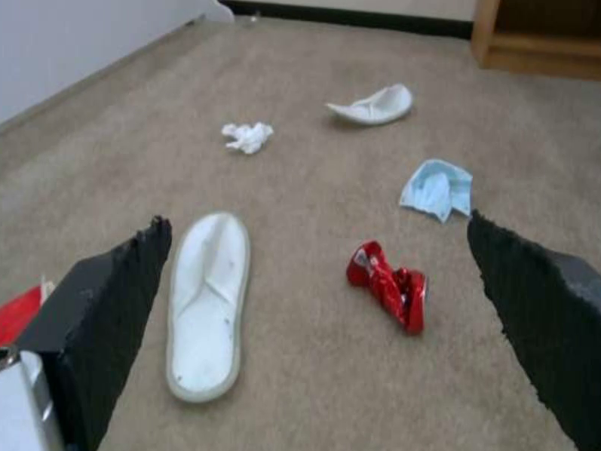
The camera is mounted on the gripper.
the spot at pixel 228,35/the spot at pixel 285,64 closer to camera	spot at pixel 285,64
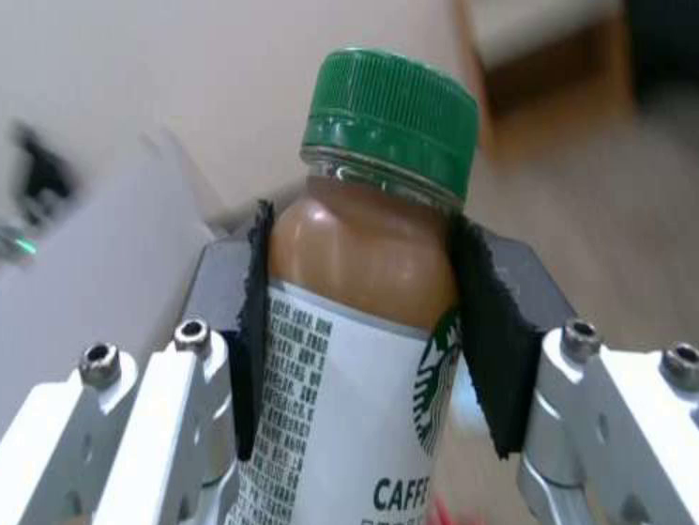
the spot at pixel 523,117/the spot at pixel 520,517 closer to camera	spot at pixel 520,517
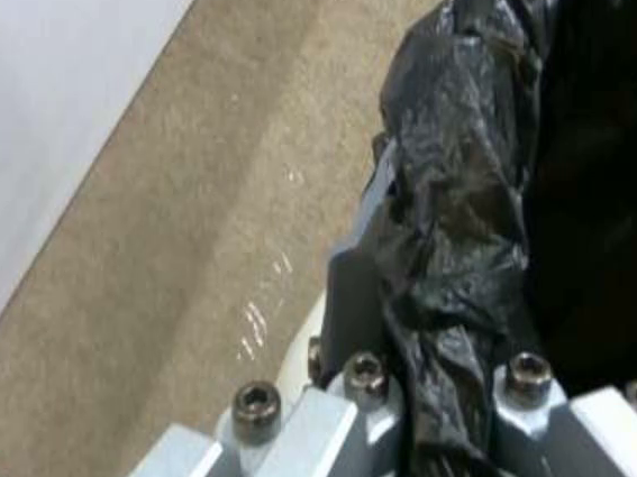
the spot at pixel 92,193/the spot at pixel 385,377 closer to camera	spot at pixel 385,377
